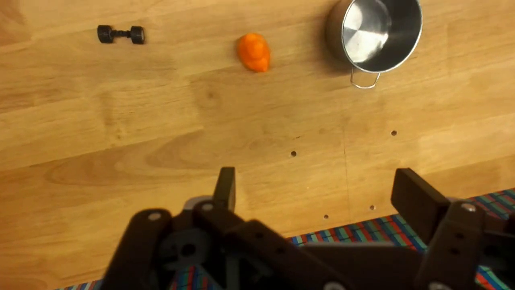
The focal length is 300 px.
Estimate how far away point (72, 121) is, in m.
0.40
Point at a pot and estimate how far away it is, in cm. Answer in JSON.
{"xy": [396, 47], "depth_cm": 37.0}
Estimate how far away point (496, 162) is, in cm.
49.7
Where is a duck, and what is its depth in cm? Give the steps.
Pixel: (254, 52)
Opposite edges: (253, 33), (253, 71)
Span in pixels = 71 − 33 = 38 px
Actual span ≈ 4.6 cm
Distance = focal length × actual span ÷ span in pixels = 300 × 4.6 ÷ 38 = 36.3 cm
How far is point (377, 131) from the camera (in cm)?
45.2
